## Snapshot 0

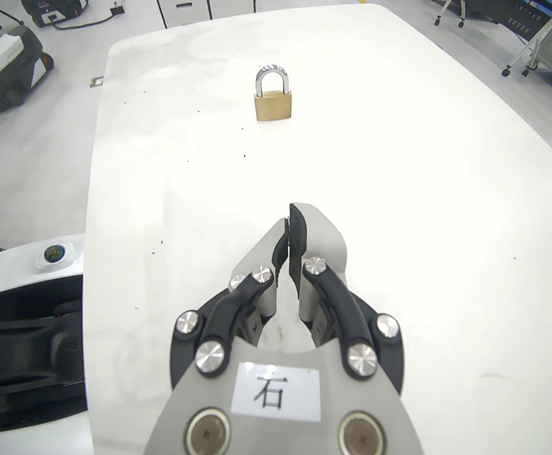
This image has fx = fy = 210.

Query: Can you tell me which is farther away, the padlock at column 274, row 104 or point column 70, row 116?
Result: That's point column 70, row 116.
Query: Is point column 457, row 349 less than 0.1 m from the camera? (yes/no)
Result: No.
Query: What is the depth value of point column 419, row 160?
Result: Somewhere near 0.231 m.
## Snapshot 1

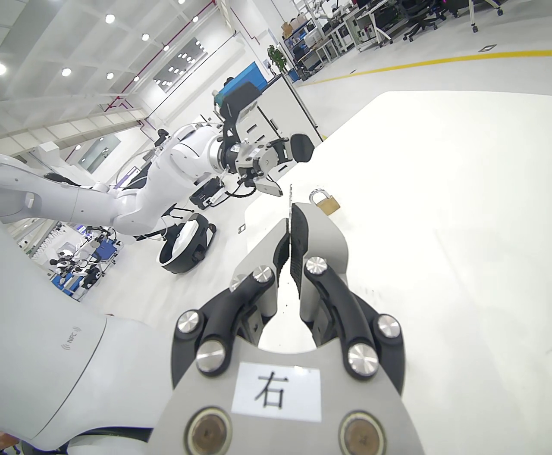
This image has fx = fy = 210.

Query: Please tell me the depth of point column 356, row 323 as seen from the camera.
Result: Estimated at 0.065 m.
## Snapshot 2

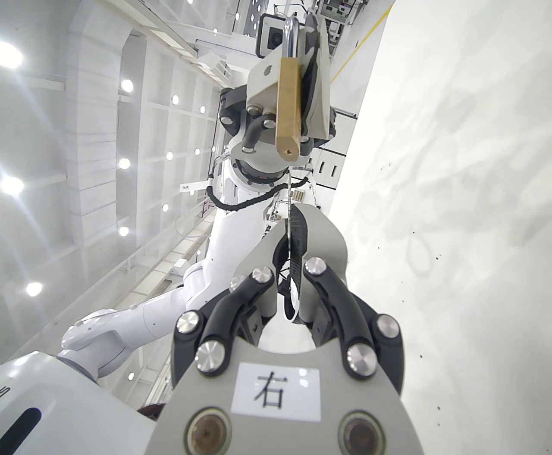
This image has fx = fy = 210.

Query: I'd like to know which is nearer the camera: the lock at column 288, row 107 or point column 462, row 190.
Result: The lock at column 288, row 107 sits closer.
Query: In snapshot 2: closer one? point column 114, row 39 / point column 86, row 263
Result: Point column 114, row 39, I think.
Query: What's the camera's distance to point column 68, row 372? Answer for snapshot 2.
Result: Estimated at 0.314 m.
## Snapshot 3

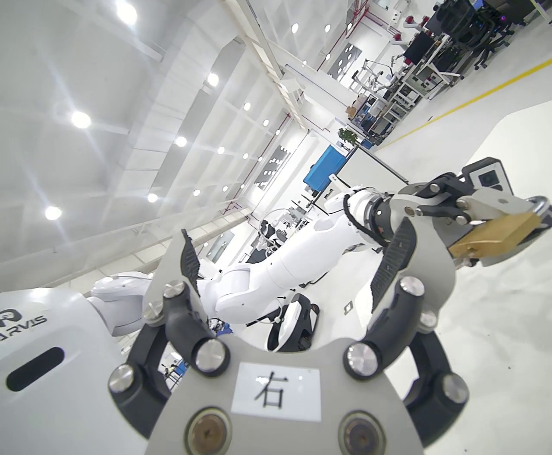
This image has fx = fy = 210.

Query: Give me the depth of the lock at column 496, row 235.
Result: Somewhere near 0.118 m.
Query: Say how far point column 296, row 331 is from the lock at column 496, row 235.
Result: Estimated: 2.395 m.
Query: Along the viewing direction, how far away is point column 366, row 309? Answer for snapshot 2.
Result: It's roughly 0.077 m from the lens.
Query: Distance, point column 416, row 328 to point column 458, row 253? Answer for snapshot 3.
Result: It comes to 0.107 m.
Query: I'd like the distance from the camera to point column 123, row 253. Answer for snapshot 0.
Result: Roughly 0.183 m.
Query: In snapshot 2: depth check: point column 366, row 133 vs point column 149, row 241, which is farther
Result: Point column 149, row 241, I'd say.
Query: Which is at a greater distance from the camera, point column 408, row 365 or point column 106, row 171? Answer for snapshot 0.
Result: Point column 106, row 171 is farther.
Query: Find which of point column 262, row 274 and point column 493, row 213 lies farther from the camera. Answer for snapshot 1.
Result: That would be point column 493, row 213.
